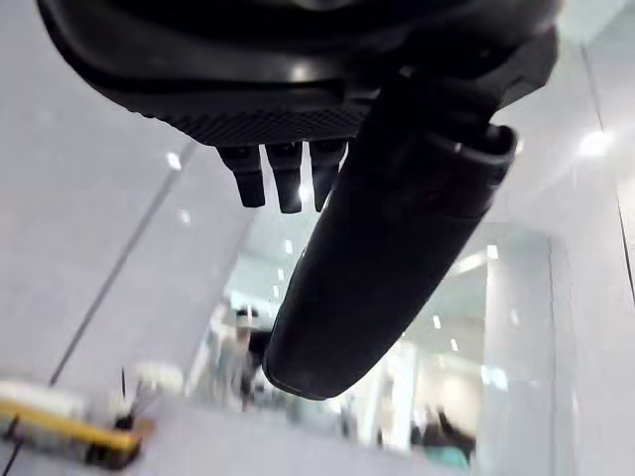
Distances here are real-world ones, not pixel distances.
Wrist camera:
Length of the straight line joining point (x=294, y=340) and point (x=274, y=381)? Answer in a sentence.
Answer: The direct distance between point (x=294, y=340) and point (x=274, y=381) works out to 2 centimetres.
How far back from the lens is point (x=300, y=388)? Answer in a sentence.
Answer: Point (x=300, y=388) is at a depth of 8 centimetres.
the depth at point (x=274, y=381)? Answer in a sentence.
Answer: The camera is separated from point (x=274, y=381) by 9 centimetres.
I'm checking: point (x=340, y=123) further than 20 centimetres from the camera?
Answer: no
